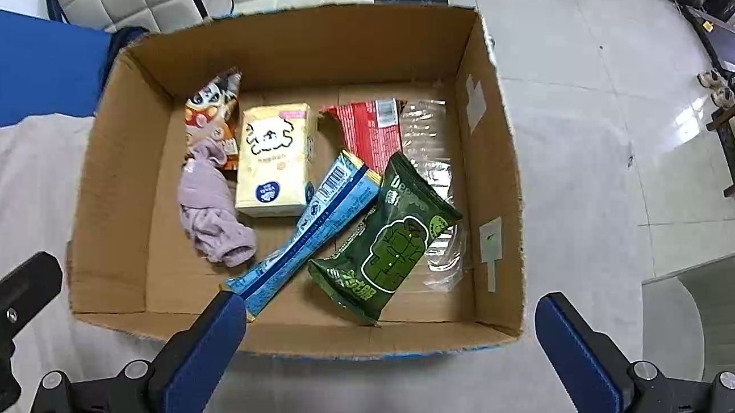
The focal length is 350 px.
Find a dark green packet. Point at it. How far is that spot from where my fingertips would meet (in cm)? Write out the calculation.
Where the fingertips would meet: pixel (398, 289), depth ≈ 12.9 cm
Dark green packet: pixel (387, 249), depth ≈ 23.7 cm
Forward = object depth − fingertip depth = 23.7 − 12.9 = 10.8 cm
Right of the fingertips ≈ -0.7 cm
Down from the fingertips ≈ 0.3 cm
Distance = √(forward² + right² + down²) = √(10.8² + (-0.7)² + 0.3²) = 10.8 cm
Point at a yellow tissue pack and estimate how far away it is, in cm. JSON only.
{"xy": [276, 164], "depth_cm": 26.5}
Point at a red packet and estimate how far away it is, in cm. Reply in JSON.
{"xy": [370, 130], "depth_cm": 28.7}
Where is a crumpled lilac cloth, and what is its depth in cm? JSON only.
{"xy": [211, 213], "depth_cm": 24.9}
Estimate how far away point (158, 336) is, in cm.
16.6
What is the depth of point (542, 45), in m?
1.267
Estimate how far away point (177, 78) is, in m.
0.291
